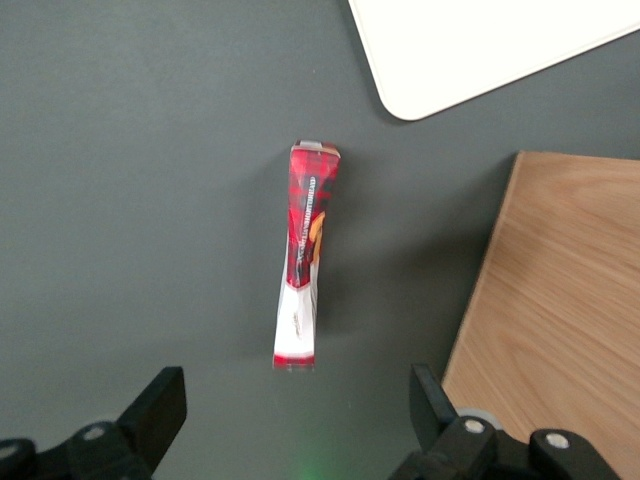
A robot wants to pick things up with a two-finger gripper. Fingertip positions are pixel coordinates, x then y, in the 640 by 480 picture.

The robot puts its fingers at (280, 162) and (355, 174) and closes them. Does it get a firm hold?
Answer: No

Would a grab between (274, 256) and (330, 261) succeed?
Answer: Yes

